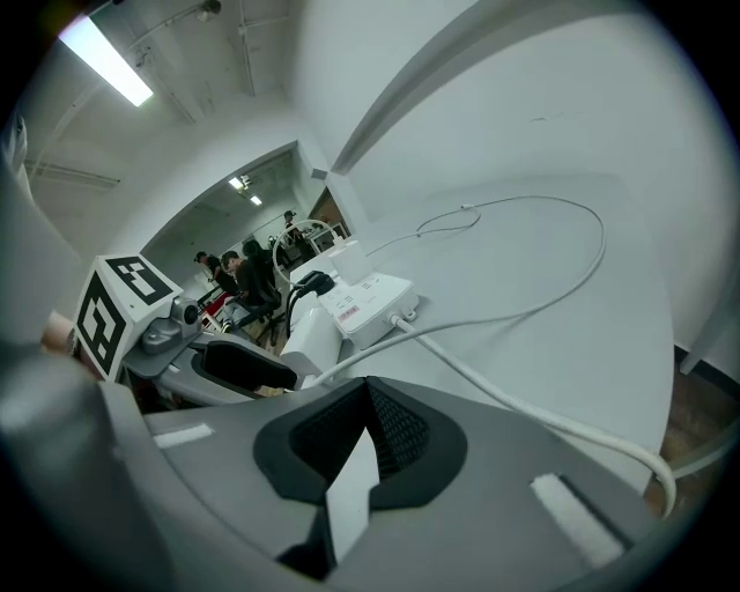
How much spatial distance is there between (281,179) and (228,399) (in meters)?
5.734

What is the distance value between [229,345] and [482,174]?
3.933 ft

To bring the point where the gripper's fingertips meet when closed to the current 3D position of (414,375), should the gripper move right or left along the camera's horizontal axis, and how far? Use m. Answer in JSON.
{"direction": "right", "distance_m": 0.042}

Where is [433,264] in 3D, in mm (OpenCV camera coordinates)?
(100, -45, 264)

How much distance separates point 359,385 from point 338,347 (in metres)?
0.095

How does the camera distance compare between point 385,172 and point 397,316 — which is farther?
point 385,172

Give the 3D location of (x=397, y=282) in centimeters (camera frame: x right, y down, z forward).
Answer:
(3.2, -1.1, 19.8)

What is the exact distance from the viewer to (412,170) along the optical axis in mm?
1175

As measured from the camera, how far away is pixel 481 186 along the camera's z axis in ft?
2.049

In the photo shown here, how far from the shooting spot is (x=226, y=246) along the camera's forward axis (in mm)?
4017

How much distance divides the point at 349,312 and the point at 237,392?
0.127m

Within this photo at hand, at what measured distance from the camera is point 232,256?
1836 mm

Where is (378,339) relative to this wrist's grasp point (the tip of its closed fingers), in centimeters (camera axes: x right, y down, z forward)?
(1.6, -0.5, 6.8)

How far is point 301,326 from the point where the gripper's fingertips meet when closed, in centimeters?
9.5

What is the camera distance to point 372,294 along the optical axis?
0.201 m

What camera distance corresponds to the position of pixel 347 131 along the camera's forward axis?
4.102 feet

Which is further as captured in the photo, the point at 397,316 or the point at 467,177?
the point at 467,177

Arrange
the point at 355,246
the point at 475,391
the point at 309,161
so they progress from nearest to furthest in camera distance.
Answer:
the point at 475,391 < the point at 355,246 < the point at 309,161

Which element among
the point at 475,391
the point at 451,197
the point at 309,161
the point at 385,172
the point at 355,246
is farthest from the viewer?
the point at 309,161

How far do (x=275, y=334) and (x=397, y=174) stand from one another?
236.6 centimetres

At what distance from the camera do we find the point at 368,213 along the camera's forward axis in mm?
2328

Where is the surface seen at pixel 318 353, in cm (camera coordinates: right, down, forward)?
(-4.9, 5.8, 15.6)

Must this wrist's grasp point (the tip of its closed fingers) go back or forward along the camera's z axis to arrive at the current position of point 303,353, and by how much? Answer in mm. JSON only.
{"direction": "forward", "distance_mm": 35}

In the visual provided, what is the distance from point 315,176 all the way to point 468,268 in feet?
9.486

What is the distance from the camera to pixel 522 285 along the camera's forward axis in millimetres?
145

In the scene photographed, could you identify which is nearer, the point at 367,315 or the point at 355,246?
the point at 367,315

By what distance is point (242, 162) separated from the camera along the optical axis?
168.3cm
